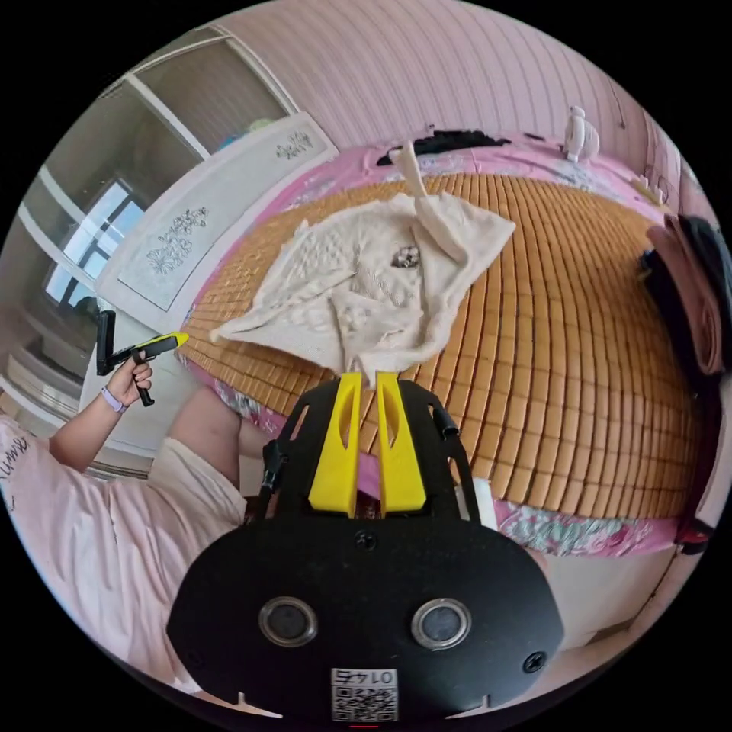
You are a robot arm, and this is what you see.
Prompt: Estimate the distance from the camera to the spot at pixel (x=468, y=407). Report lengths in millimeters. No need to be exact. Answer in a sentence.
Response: It's roughly 272 millimetres from the lens.

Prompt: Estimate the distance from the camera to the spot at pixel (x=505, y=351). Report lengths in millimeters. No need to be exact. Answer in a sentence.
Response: It's roughly 278 millimetres from the lens.

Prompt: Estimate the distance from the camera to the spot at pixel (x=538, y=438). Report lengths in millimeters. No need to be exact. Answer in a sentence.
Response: It's roughly 218 millimetres from the lens.

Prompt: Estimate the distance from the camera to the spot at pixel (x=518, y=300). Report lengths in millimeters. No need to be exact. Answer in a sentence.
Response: It's roughly 297 millimetres from the lens.

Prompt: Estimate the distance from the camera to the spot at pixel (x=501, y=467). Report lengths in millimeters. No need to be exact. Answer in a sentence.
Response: It's roughly 225 millimetres from the lens.

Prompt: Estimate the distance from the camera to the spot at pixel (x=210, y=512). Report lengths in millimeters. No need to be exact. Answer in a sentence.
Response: It's roughly 285 millimetres from the lens.

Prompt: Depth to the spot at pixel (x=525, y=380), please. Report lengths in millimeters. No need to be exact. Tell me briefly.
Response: Approximately 252 millimetres.

